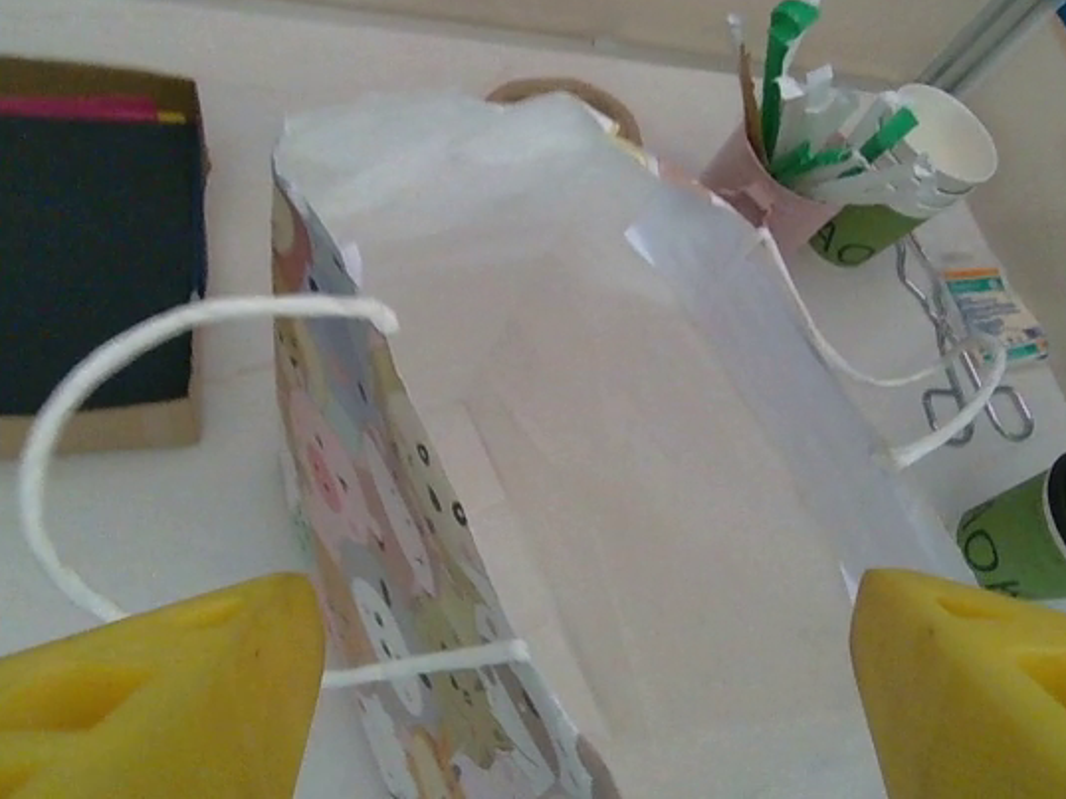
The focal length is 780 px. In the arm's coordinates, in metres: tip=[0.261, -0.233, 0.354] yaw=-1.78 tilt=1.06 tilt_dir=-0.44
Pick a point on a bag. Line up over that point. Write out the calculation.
Bag: pixel (547, 522)
Going straight down, the gripper lands at: (319, 759)
Offset right in the picture ≈ 0.110 m
Offset up in the picture ≈ 0.123 m
Picture right, in the arm's axes = (cos(yaw), sin(yaw)) = (cos(-1.78), sin(-1.78)) = (-0.208, -0.978)
Picture up, in the arm's axes = (-sin(yaw), cos(yaw)) = (0.978, -0.208)
Move = offset right × picture right + offset up × picture up = 0.110 × (-0.208, -0.978) + 0.123 × (0.978, -0.208) = (0.097, -0.133) m
Goal = tip + move = (0.261, -0.233) + (0.097, -0.133) = (0.358, -0.366) m
Length of the move = √(0.097² + (-0.133)²) = 0.165 m
Lined up already (within 0.02 m)? 0.165 ≥ 0.02, so no
